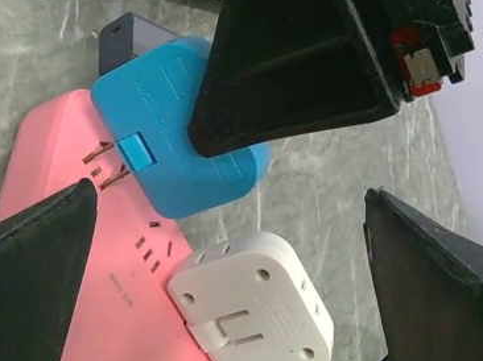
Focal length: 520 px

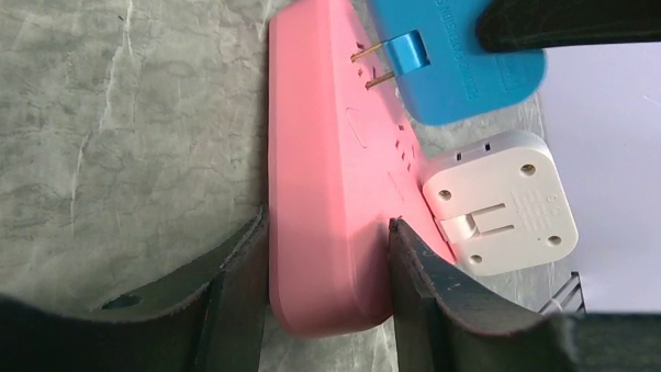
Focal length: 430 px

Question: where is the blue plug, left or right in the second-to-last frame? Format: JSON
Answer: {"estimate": "left"}

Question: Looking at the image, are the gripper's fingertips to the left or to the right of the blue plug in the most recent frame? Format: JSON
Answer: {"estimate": "left"}

